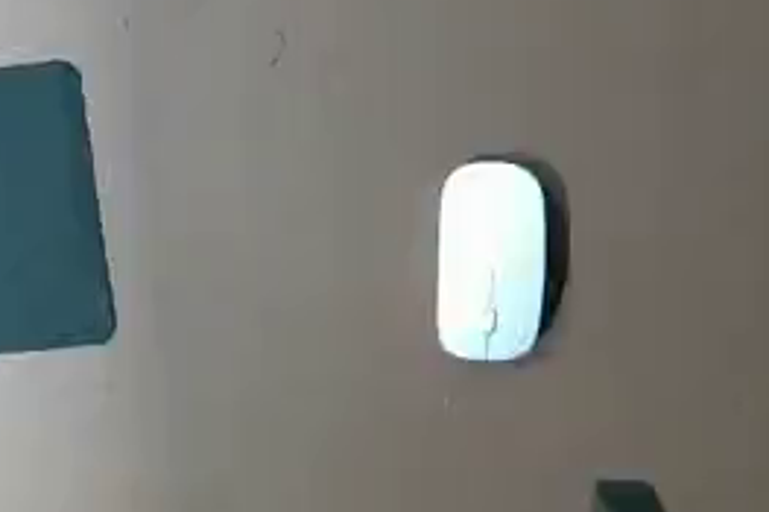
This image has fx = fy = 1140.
The breadth of the white mouse at 492,209 is about 5.7 cm.
The real-world length of the white mouse at 492,209 comes to approximately 10.9 cm.
In camera coordinates, the white mouse at 492,209 has a depth of 61.4 cm.
